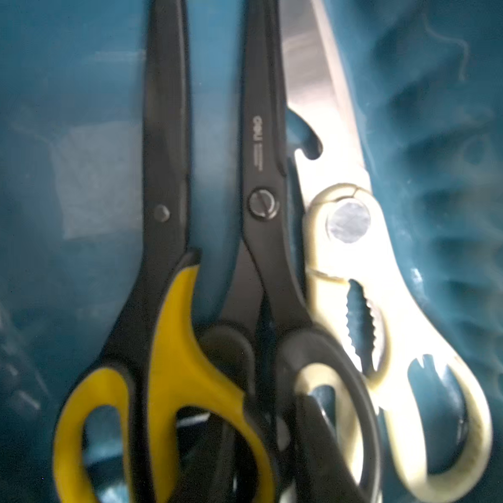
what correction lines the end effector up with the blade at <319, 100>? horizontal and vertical right 17mm, then up 87mm
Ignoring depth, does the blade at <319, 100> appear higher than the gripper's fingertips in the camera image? yes
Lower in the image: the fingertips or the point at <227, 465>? the point at <227, 465>
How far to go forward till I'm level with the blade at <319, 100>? 33mm
